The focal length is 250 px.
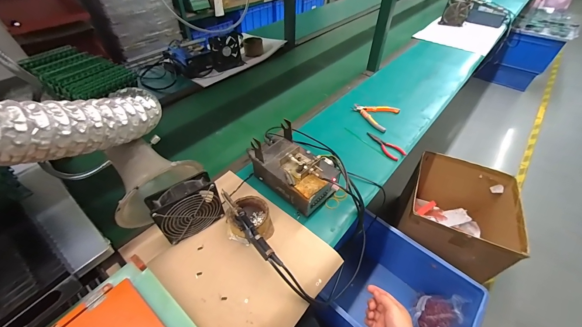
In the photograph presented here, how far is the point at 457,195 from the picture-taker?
1.308 metres

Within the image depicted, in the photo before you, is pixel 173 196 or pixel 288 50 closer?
pixel 173 196

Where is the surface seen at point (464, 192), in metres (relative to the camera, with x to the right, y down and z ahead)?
(0.895, 0.151, 1.285)

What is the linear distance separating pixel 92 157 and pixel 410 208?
1.122 metres

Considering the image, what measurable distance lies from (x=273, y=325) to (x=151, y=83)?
99.6 cm

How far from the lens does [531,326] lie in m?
1.148

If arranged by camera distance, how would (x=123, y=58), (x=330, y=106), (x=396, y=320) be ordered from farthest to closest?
(x=123, y=58), (x=330, y=106), (x=396, y=320)

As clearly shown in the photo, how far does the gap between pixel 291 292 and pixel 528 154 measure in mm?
2147

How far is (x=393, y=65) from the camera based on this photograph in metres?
1.096

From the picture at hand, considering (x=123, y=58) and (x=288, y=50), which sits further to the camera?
(x=123, y=58)

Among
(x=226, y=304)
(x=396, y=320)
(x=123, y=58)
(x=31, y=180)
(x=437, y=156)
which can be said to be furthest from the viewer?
(x=123, y=58)

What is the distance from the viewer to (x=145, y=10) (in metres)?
2.030

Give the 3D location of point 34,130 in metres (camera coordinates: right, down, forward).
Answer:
(-0.306, -0.039, 0.298)

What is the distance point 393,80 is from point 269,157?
2.320 ft

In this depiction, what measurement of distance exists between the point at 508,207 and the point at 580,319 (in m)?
0.534

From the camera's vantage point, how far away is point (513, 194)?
111.6 cm

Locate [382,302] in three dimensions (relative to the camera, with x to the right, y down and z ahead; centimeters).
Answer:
(19.4, 29.7, 53.1)

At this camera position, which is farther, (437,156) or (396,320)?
(437,156)

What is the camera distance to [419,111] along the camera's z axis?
2.801ft

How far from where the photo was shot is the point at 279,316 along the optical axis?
1.406 ft

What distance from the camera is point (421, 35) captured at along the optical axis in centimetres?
136.4

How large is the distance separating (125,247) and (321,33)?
4.330ft

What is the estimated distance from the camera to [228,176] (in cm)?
62.4
